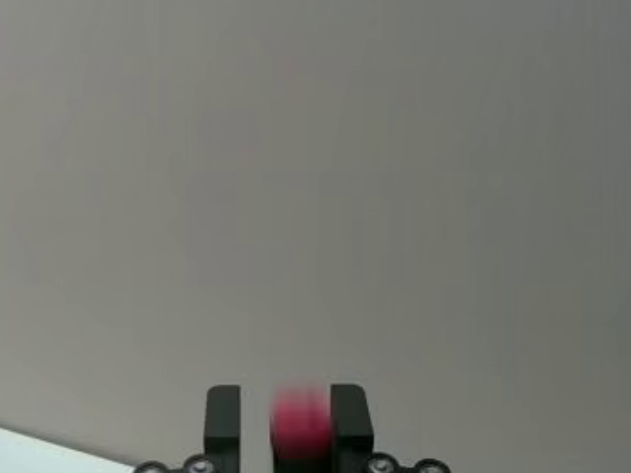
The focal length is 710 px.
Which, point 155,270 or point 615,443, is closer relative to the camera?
point 615,443

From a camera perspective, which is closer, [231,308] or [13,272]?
[231,308]

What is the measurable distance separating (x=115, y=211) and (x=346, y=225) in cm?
15.8

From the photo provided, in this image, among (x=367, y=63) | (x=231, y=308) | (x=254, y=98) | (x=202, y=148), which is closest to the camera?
(x=367, y=63)

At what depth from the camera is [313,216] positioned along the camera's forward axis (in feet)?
1.195

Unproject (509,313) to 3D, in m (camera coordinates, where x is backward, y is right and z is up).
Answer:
(-0.334, 0.088, -0.036)

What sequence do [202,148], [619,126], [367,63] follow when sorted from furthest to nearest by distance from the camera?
[202,148], [367,63], [619,126]

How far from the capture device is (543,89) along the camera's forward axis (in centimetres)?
29.1

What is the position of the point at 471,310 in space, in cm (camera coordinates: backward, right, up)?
(-34.2, 7.3, -3.5)

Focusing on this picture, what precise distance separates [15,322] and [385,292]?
12.64 inches

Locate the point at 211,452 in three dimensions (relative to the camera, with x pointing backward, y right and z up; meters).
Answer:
(-0.154, -0.023, -0.048)

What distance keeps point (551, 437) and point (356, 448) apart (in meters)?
0.223

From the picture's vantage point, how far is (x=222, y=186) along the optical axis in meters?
0.384

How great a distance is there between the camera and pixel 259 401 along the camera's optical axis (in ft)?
1.418

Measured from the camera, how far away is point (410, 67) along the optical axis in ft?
1.025

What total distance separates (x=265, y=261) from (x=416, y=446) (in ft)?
0.427

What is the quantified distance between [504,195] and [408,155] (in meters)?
0.045

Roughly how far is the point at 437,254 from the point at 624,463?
0.127 metres

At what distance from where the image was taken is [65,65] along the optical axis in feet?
1.334

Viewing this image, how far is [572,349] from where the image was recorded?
326 mm

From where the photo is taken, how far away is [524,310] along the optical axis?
330mm

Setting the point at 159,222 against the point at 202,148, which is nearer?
the point at 202,148

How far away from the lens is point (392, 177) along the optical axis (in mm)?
336
